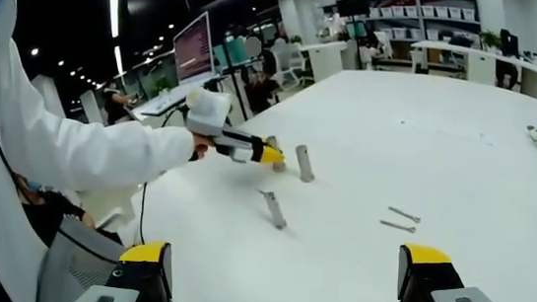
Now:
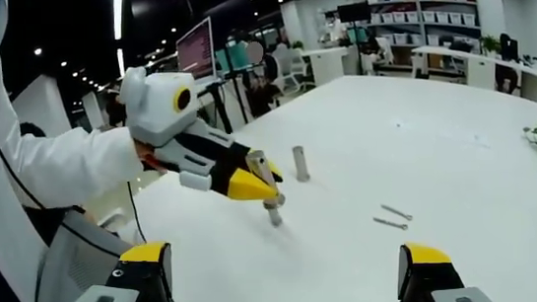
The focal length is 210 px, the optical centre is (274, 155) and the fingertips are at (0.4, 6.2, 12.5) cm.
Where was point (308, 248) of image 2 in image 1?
[314, 250]
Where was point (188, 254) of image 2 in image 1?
[189, 256]
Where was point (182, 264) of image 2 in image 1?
[183, 267]
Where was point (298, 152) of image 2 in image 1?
[301, 151]
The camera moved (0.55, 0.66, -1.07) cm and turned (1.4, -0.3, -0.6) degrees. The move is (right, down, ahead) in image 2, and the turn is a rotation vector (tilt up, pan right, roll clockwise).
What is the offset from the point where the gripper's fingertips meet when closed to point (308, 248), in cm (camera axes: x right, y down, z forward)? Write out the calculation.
In image 1: (314, 250)
Lens distortion: small
With the camera's turn undone = (314, 250) rotated by (-1.4, 0.3, 0.6) degrees = (315, 257)
Parallax in y = 257 − 248 = 9 px, too small to triangulate
Depth by eye ≈ 25.4 cm
Right of the camera ≈ 4.5 cm
Down from the camera ≈ 12.1 cm
From the fingertips = (right, down, depth) − fingertips = (4.5, 12.1, 25.4) − (0.4, 6.2, 12.5) = (4.1, 5.9, 12.9) cm
If I closed now, would that point be between the fingertips? no
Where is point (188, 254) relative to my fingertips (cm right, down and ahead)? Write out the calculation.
In image 1: (189, 256)
Lens distortion: too large to triangulate
Depth by eye ≈ 28.4 cm
Right of the camera ≈ -13.5 cm
Down from the camera ≈ 15.4 cm
From the fingertips = (right, down, depth) − fingertips = (-13.5, 15.4, 28.4) − (0.4, 6.2, 12.5) = (-13.9, 9.2, 15.9) cm
If I closed now, would that point be between the fingertips? no
